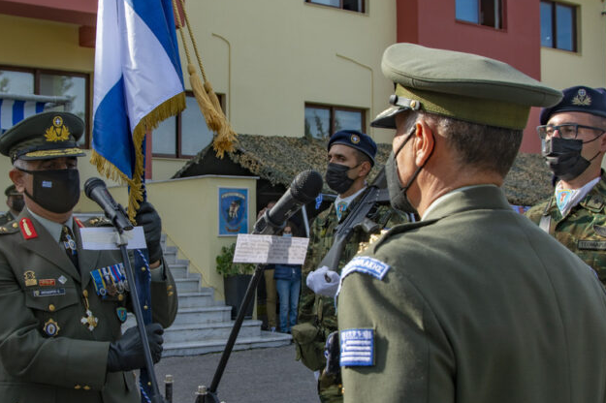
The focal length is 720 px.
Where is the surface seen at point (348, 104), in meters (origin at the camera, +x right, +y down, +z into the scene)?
(1.05, -2.28, 16.86)

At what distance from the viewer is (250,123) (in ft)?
50.3

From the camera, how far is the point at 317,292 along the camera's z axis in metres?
3.30

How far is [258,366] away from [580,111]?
6390 millimetres

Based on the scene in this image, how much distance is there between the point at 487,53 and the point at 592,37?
4.73m

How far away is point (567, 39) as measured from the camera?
21.4 m

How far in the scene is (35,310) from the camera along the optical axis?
284cm

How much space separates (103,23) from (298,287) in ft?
26.2

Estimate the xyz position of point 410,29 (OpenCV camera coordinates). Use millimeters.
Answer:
(2571, -4143, 17398)

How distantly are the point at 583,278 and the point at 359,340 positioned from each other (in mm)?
627

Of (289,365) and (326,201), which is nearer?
(289,365)

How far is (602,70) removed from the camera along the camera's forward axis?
860 inches

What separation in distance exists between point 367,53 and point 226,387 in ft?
36.2

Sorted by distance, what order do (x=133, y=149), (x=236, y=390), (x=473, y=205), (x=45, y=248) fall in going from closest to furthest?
(x=473, y=205)
(x=45, y=248)
(x=133, y=149)
(x=236, y=390)

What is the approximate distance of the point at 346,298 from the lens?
4.91 feet

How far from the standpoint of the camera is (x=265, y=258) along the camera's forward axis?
2430 mm

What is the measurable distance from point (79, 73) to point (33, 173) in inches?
444

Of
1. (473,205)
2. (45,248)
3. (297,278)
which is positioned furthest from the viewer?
(297,278)

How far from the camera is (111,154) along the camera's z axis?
404 cm

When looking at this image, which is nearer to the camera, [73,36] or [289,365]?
[289,365]

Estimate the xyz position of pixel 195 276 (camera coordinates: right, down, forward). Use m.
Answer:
(-1.79, 1.24, 11.78)

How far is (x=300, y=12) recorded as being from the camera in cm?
1609

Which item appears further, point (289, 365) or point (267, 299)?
point (267, 299)
